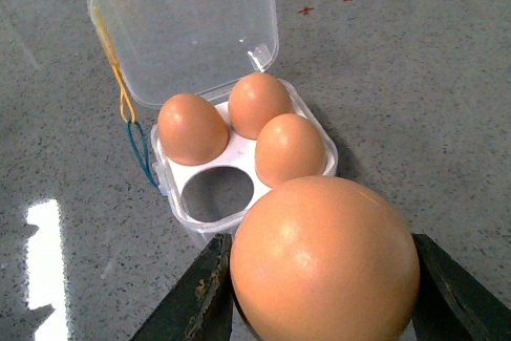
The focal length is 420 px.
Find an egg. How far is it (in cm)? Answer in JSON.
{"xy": [324, 262], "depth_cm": 7.9}
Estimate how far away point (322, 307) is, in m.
0.077
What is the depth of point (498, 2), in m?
0.401
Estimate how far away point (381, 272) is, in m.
0.080
